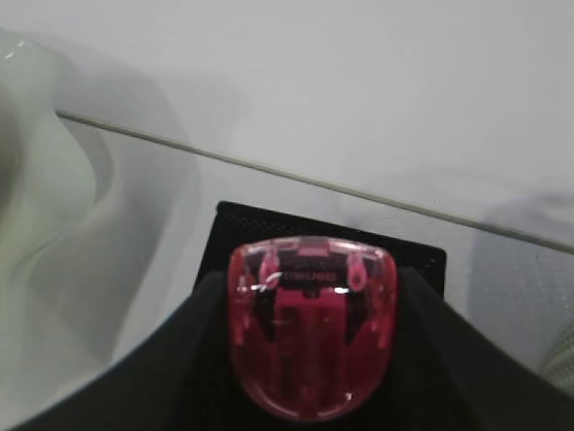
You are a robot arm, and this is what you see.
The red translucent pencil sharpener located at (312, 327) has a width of 3.5 cm.
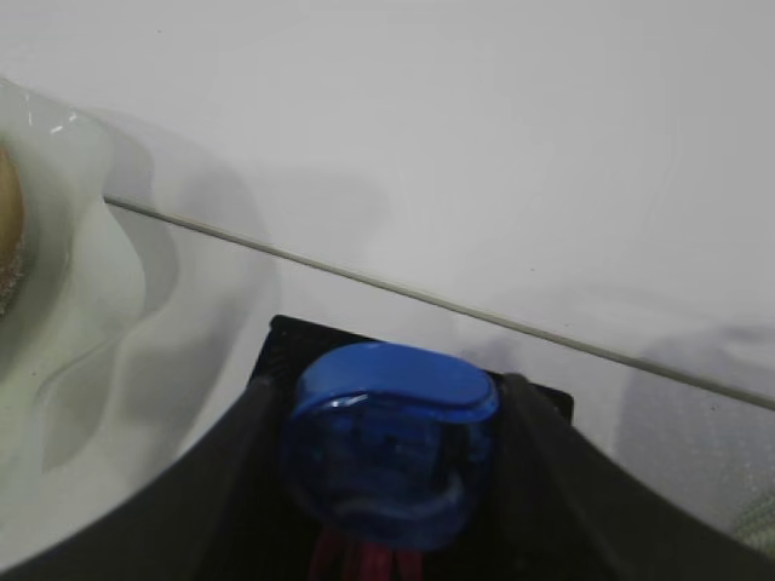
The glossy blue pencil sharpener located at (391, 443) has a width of 3.7 cm.
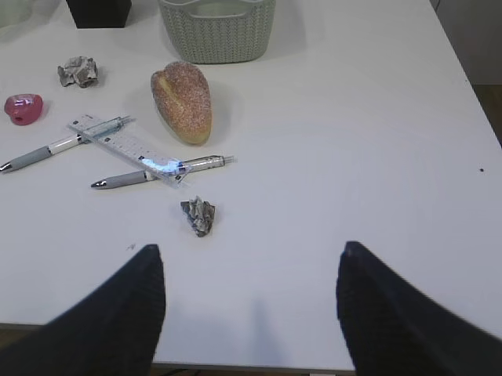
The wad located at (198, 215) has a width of 2.8 cm.
